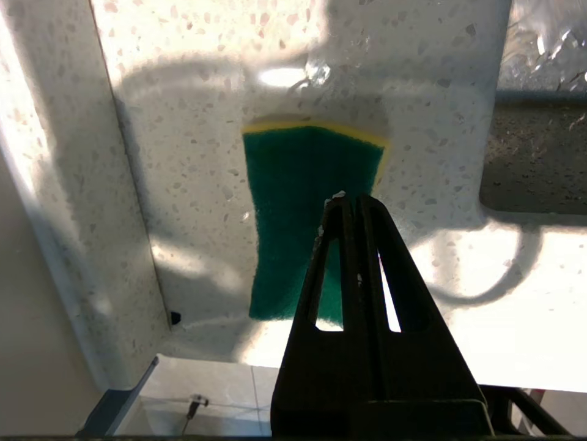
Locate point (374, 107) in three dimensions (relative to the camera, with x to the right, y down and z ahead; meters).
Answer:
(0.032, -0.045, 0.158)

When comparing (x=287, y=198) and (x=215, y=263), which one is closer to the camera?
(x=287, y=198)

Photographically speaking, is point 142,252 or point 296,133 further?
point 142,252

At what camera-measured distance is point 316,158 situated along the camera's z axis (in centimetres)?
15.5

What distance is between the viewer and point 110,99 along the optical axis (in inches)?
6.99

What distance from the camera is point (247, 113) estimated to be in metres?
0.171

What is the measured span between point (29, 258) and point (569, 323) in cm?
24.1

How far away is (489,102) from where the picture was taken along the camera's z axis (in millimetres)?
148

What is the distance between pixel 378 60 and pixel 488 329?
140mm

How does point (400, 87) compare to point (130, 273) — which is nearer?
point (400, 87)

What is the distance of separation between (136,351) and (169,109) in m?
0.120

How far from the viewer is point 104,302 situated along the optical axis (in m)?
0.181

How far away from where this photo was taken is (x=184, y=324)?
234 mm

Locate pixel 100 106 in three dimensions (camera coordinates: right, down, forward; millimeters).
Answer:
(-81, -48, 172)

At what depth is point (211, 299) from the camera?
222 mm

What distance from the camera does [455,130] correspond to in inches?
6.09

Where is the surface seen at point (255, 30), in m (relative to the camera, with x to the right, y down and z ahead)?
(-0.014, -0.073, 0.155)

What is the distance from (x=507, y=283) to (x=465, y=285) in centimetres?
1.9

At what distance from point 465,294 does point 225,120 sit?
138 mm

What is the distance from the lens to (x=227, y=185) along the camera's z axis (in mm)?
189

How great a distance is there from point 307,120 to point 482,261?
101 millimetres
